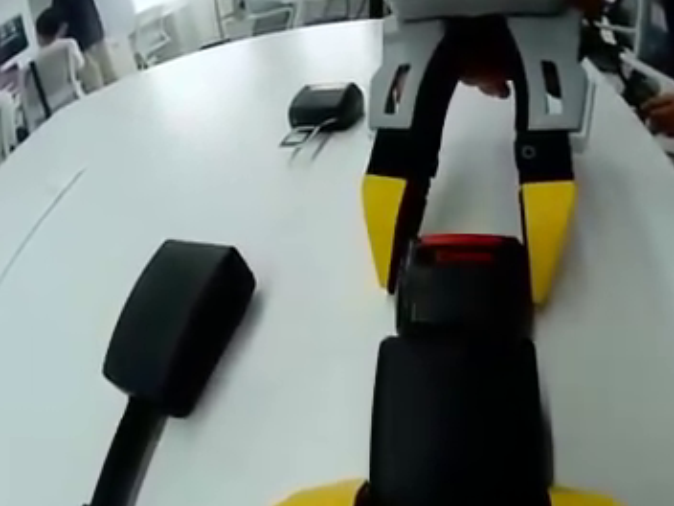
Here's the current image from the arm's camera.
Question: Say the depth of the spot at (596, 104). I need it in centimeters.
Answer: Somewhere near 28.2 cm.

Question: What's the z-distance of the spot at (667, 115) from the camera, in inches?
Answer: Roughly 20.0 in.

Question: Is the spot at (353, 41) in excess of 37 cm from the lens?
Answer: Yes.

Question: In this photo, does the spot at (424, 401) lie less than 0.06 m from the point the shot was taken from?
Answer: No.

